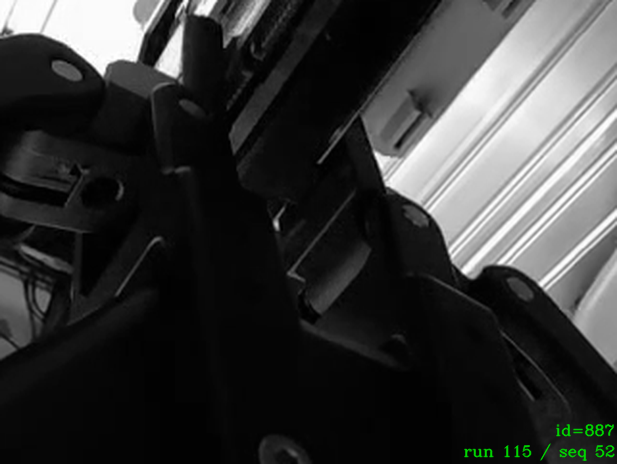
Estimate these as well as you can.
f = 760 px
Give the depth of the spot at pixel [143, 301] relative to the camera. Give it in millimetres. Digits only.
87
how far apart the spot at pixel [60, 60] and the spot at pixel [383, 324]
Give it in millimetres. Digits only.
62
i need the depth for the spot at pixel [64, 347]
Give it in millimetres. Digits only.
75
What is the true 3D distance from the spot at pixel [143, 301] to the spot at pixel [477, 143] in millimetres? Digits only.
477
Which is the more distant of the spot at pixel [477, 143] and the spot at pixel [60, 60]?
spot at pixel [477, 143]
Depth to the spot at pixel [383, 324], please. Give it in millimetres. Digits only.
116
